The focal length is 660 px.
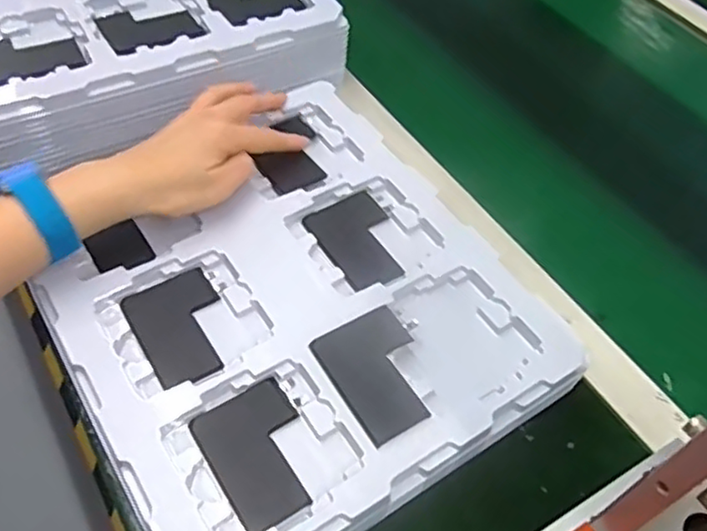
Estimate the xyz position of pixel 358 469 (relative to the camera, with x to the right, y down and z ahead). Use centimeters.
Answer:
(0.3, 11.3, 36.5)

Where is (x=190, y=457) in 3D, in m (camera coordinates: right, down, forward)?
(-0.091, 0.107, 0.365)

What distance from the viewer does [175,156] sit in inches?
16.95

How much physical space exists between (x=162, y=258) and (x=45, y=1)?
27.8 cm

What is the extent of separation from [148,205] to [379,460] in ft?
0.707

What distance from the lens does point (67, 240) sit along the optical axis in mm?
399

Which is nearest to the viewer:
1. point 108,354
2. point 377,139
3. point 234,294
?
point 108,354

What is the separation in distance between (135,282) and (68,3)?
279mm

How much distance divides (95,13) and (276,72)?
0.158 meters

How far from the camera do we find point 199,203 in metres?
0.445

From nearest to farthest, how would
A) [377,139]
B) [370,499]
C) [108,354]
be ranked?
[370,499]
[108,354]
[377,139]

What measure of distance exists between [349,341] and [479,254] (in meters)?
0.117

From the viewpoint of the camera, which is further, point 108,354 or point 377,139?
point 377,139

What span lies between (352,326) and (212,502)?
5.26 inches

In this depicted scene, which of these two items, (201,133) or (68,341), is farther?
(201,133)

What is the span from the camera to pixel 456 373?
1.357 ft

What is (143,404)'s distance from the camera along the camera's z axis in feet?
1.242

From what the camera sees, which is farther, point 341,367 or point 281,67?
point 281,67

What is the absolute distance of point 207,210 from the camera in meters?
0.466

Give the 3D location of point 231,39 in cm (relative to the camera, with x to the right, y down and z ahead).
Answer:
(-10.1, -18.7, 54.6)

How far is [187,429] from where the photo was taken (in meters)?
0.375

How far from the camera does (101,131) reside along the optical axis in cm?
52.4

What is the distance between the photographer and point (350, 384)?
39.5 cm
